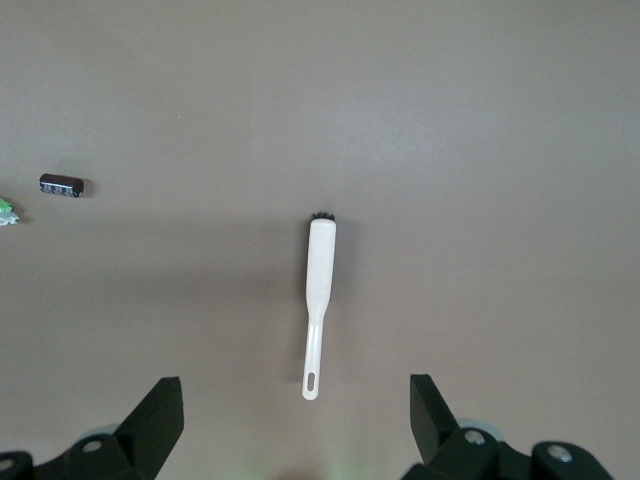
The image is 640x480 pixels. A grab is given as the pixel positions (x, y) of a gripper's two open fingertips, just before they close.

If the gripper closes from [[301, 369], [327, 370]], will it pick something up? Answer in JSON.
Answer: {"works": false, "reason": "off_balance"}

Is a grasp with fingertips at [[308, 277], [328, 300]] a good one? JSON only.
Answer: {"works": false, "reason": "too_narrow"}

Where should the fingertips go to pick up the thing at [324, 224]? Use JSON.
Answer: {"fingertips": [[301, 303], [333, 306]]}

